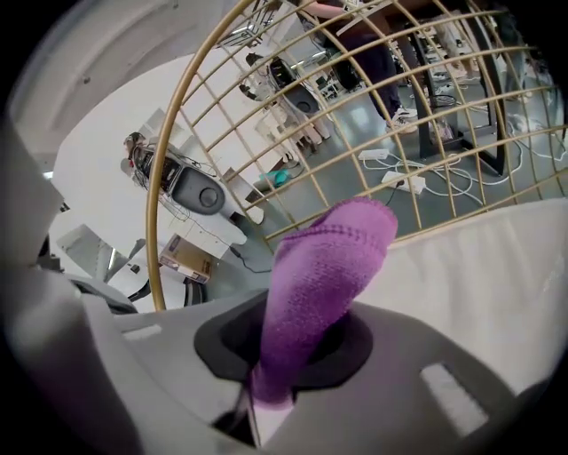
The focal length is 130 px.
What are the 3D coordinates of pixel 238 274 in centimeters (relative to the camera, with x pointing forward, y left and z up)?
(112.2, 44.4, -43.1)

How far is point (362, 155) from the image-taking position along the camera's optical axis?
33.54 inches

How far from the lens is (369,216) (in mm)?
67

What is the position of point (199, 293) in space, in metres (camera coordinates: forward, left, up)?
(1.224, 0.970, -0.742)

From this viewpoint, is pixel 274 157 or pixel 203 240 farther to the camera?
pixel 274 157

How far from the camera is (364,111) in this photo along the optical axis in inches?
53.90

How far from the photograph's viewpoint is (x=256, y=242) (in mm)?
1219

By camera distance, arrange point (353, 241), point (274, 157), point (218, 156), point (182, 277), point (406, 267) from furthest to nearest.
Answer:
point (274, 157), point (218, 156), point (182, 277), point (406, 267), point (353, 241)

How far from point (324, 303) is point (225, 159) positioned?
2034mm

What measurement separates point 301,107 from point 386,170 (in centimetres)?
124.3

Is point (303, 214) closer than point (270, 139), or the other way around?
point (303, 214)

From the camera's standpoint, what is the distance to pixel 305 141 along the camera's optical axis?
2.032m

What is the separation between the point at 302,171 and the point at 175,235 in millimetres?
1866

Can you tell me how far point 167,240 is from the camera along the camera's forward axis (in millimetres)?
1578

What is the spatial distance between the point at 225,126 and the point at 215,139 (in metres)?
0.241

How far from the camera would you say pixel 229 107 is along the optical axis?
1411 mm

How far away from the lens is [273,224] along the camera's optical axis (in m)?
1.196
